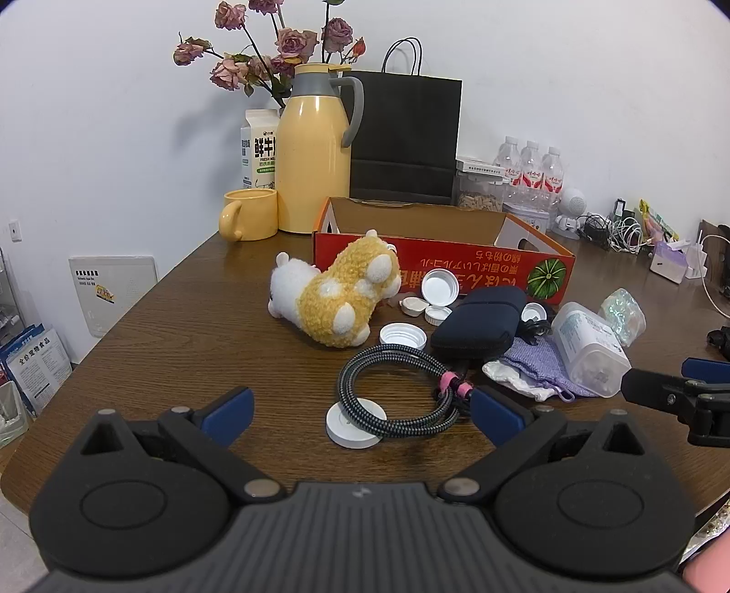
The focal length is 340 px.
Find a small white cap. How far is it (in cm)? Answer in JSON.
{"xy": [404, 334], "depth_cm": 30.6}
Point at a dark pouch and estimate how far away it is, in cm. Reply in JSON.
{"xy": [480, 330], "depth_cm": 27.3}
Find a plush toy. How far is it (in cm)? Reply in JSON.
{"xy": [331, 305], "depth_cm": 27.4}
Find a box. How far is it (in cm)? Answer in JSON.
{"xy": [487, 247], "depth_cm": 36.6}
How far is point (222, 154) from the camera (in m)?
0.759
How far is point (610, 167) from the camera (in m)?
0.741
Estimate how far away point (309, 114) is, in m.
0.505
